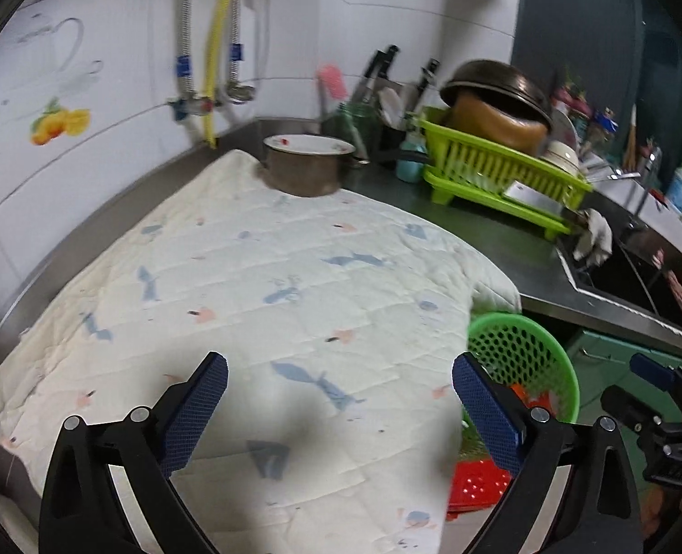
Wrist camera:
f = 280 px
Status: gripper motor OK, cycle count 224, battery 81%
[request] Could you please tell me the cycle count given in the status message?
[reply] 224 cycles
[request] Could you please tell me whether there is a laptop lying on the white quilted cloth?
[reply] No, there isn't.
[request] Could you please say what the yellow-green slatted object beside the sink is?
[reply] It is a dish rack holding kitchenware.
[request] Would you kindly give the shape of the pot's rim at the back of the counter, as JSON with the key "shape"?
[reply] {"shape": "round"}
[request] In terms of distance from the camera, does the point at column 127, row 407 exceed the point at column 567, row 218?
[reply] nope
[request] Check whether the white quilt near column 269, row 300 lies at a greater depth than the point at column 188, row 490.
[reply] yep
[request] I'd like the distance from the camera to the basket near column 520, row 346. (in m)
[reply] 0.464
